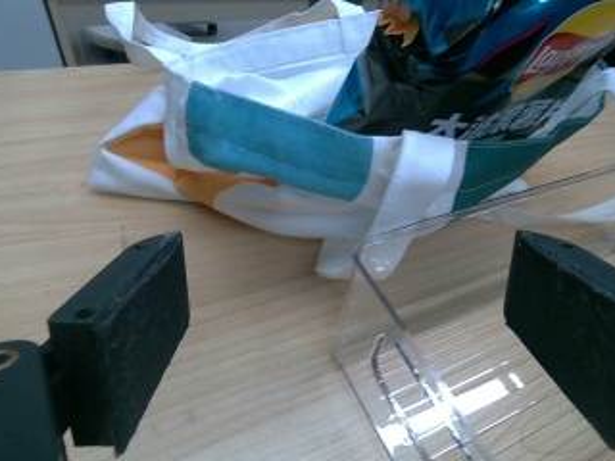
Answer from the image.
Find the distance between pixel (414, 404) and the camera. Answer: 214 millimeters
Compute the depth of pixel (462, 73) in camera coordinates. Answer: 186 millimeters
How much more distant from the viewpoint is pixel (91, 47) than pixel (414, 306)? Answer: 1423 millimeters
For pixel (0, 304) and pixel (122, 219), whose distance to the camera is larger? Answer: Pixel (122, 219)
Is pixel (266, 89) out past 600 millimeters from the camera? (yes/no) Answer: No
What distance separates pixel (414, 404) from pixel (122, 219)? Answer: 216 millimeters
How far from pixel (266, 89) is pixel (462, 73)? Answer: 204 millimeters
